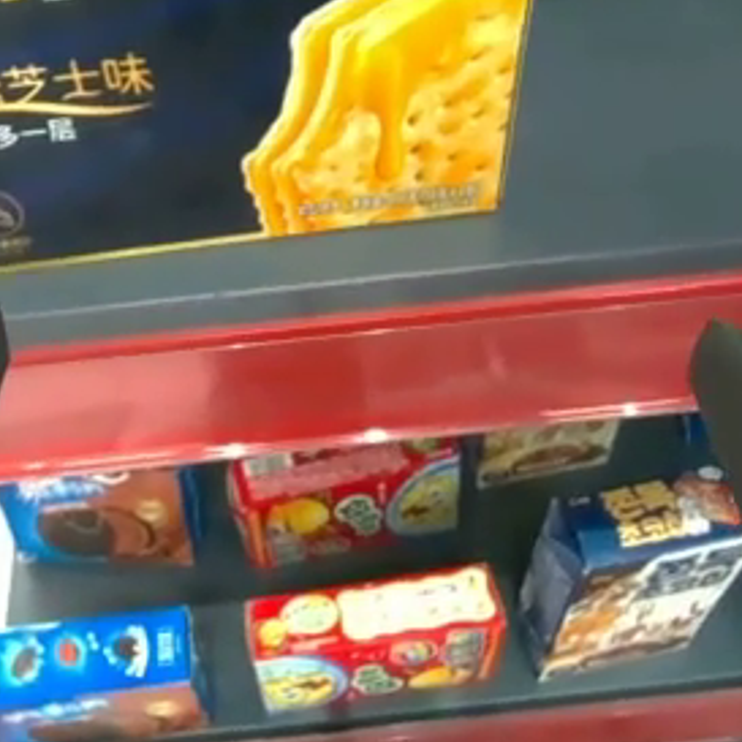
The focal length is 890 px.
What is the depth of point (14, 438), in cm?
24.7
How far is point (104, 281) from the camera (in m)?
0.239
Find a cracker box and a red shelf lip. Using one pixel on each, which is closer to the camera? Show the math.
Cracker box: at (390, 637), depth ~ 48.4 cm
Red shelf lip: at (558, 735), depth ~ 53.5 cm
Comparison: 48.4 < 53.5
Closer to the camera: cracker box
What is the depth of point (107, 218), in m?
0.236
